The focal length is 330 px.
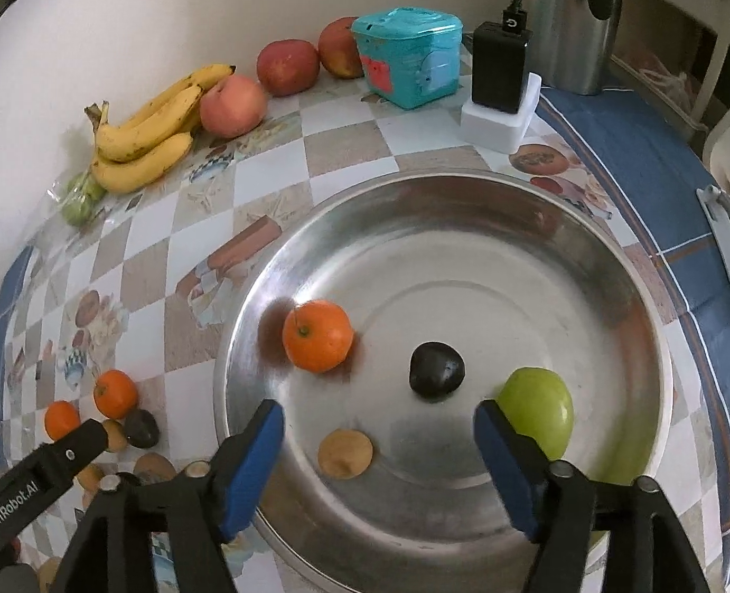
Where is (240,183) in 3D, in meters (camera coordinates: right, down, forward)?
(-0.107, -0.098, 0.253)

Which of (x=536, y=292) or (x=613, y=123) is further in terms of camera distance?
(x=613, y=123)

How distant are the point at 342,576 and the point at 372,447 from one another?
0.07m

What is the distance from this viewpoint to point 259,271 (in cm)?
16.9

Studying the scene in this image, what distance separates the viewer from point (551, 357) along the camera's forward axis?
0.498ft

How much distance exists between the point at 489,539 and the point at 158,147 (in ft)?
1.43

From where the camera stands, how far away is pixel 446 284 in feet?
0.59

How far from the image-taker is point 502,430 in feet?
0.28

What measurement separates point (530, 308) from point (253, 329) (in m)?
0.15

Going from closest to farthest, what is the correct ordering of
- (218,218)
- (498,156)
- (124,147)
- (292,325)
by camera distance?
(292,325) → (498,156) → (218,218) → (124,147)

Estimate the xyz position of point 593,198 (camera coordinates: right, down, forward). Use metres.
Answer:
(0.167, -0.076, 0.188)

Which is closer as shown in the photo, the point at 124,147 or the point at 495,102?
the point at 495,102

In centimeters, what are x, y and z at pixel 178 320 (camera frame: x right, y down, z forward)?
(-13.5, 1.5, 20.7)

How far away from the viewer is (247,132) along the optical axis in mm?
293

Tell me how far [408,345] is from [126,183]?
0.36 metres

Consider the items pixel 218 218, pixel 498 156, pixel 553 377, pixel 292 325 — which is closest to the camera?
pixel 553 377

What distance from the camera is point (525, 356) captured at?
155 millimetres

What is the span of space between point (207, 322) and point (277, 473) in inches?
4.46

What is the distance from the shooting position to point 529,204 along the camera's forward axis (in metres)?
0.17

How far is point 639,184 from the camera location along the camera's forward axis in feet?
0.61

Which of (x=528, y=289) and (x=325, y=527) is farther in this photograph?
(x=528, y=289)

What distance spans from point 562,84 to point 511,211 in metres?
0.24

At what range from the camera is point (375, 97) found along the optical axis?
0.911 ft
